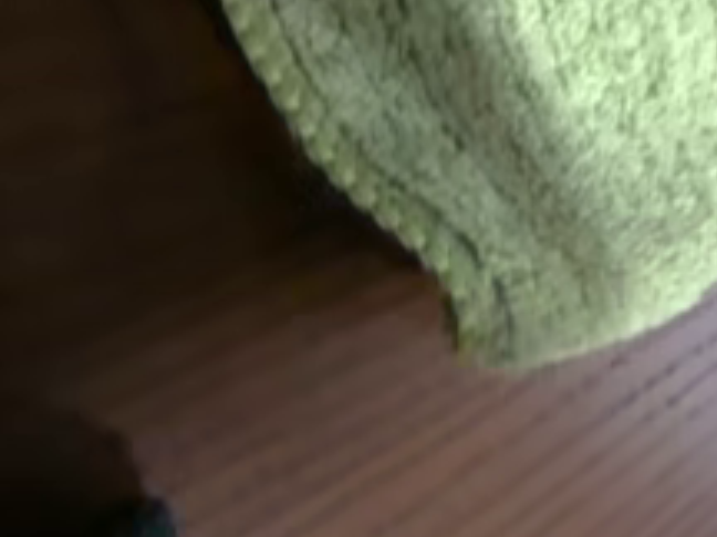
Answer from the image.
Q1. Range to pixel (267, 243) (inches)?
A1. It's 4.3 in away.

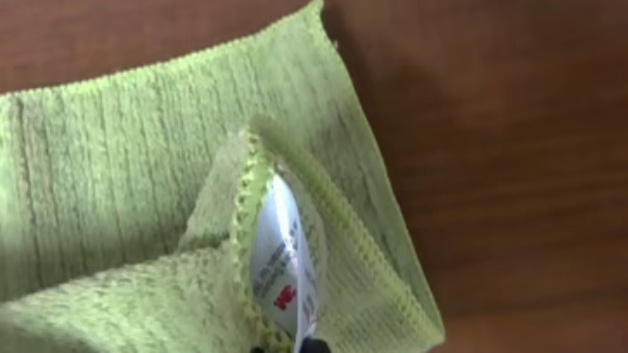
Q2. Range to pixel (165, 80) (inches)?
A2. It's 8.2 in away.

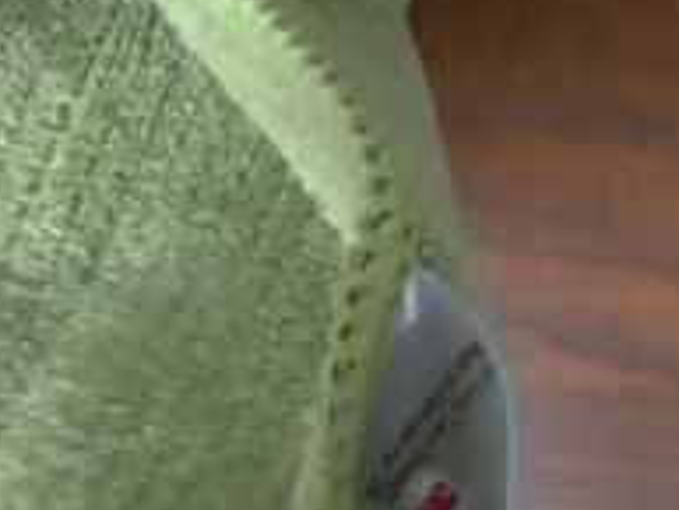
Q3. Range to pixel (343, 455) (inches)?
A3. It's 3.7 in away.

